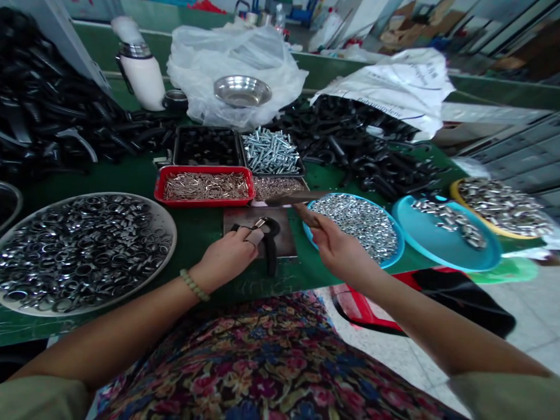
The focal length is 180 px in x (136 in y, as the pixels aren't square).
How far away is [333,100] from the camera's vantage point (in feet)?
2.388

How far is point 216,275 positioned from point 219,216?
6.87 inches

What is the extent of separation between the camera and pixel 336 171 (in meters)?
0.607

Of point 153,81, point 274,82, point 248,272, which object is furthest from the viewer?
point 274,82

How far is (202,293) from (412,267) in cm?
51.6

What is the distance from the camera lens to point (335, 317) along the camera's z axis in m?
1.149

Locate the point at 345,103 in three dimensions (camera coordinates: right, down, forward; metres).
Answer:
(0.263, -0.576, 0.761)

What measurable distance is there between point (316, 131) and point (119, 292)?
748 millimetres

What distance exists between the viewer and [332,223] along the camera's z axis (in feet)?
0.880

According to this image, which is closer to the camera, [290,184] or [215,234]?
[215,234]

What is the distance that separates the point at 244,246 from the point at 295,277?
0.161 metres

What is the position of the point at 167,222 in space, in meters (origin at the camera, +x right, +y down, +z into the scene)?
(-0.231, 0.036, 0.338)

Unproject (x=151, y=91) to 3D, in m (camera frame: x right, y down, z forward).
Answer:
(-0.381, -0.473, 0.456)

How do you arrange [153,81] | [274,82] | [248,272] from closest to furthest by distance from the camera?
[248,272], [153,81], [274,82]

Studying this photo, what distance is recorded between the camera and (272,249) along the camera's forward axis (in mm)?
366

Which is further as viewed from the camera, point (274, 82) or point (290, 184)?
point (274, 82)

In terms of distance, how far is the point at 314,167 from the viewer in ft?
1.917

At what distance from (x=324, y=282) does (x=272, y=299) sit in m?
0.116

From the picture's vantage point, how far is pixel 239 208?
41.0 centimetres

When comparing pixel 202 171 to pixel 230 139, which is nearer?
pixel 202 171

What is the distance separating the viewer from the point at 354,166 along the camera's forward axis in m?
0.595

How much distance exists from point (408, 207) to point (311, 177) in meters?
0.301

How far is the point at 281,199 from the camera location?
0.261 metres
